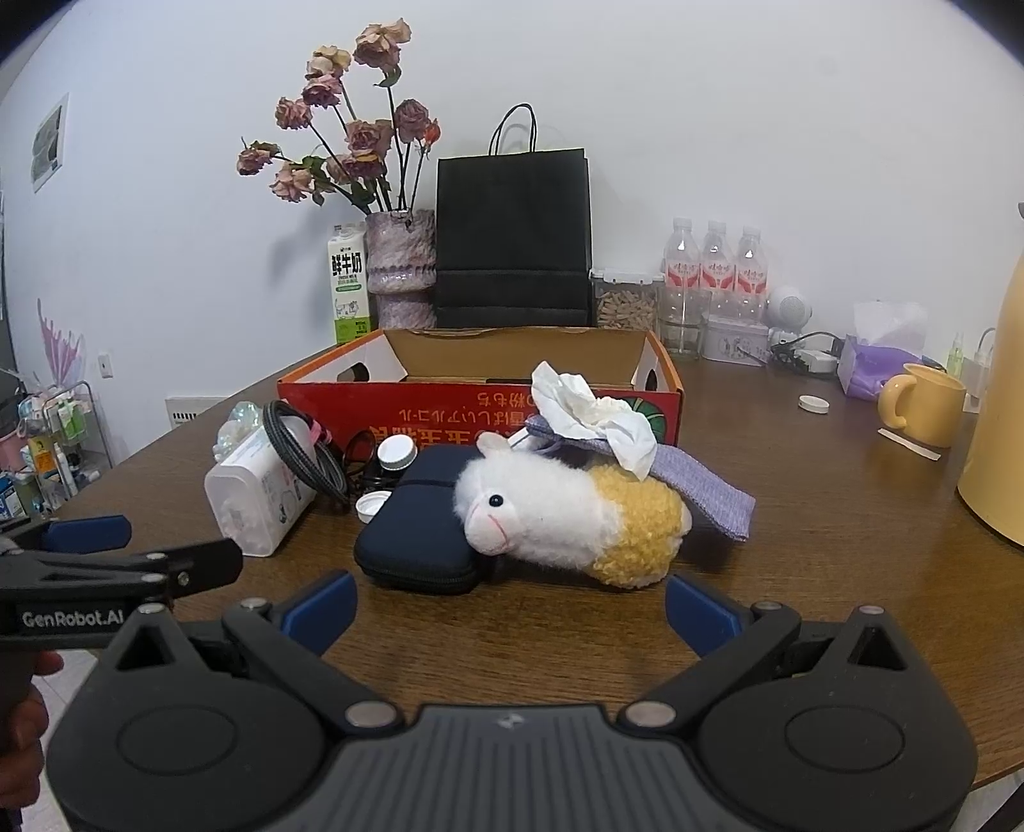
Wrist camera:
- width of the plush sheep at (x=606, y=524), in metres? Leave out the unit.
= 0.050
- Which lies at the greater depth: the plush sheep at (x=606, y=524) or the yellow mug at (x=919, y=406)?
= yellow mug
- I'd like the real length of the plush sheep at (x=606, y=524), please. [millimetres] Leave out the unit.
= 119
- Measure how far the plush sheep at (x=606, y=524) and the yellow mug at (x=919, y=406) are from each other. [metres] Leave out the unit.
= 0.482
